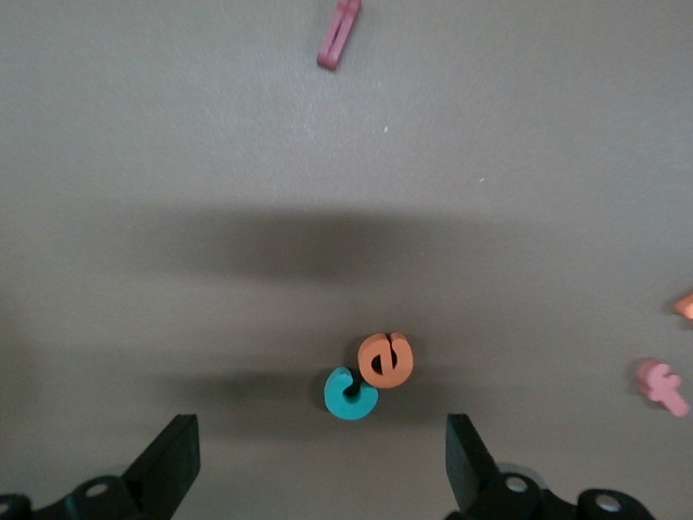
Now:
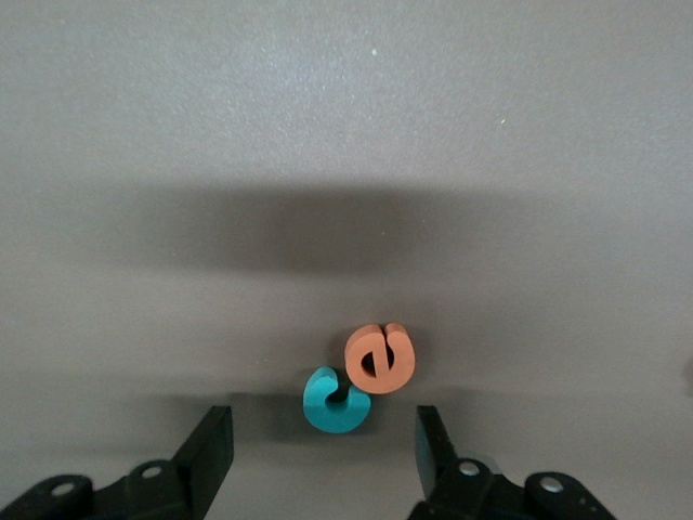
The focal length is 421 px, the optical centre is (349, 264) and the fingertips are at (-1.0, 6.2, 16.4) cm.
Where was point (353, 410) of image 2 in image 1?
[365, 401]
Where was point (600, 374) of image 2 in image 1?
[565, 370]
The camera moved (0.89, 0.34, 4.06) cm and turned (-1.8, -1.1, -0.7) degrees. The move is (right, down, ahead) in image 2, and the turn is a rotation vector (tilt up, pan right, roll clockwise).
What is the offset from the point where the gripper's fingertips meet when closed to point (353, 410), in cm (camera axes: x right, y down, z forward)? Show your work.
Same point in image 1: (365, 401)
Lens distortion: small
Without the rotation = (365, 401) rotated by (1.8, 1.1, 0.7) degrees = (371, 387)
Shift in y = 387 - 410 = -23 px
Pixels from centre = 387 - 264 = 123 px
Depth = (focal length × move down - pixels from centre × move ahead) / shift = (421 × 0.34 - 123 × 4.06) / (-23) = (143.14 - 499.38) / (-23) = -356.24 / (-23) = 15.5 cm
Right of the camera = (x - centre x) × depth / focal length = (353 - 349) × 15.5 / 421 = 0.1 cm
Down from the camera = (y - centre y) × depth / focal length = (410 - 264) × 15.5 / 421 = 5.4 cm
Offset = (right, down, depth) - fingertips = (0.1, 5.4, 15.5) - (-1.0, 6.2, 16.4) = (1.1, -0.8, -0.9) cm
Would the fingertips close on that exact spot? yes
